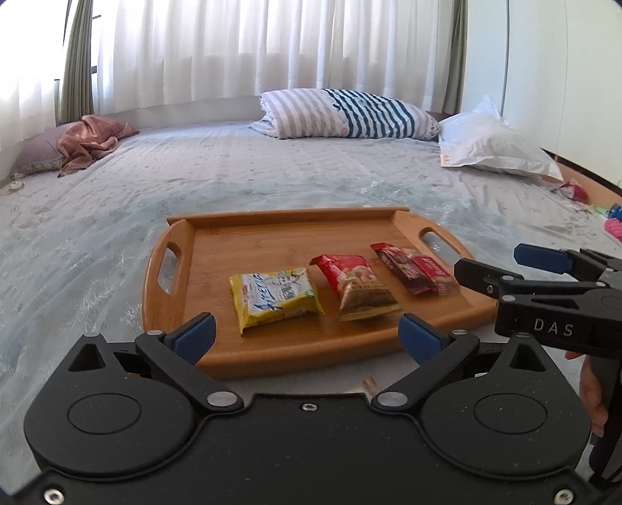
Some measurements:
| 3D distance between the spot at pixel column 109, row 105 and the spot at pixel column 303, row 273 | 1.690 m. |
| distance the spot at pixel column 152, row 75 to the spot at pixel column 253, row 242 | 1.504 m. |
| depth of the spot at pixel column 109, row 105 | 1.219 m. |
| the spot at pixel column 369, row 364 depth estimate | 0.228 m. |
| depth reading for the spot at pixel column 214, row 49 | 1.263 m. |
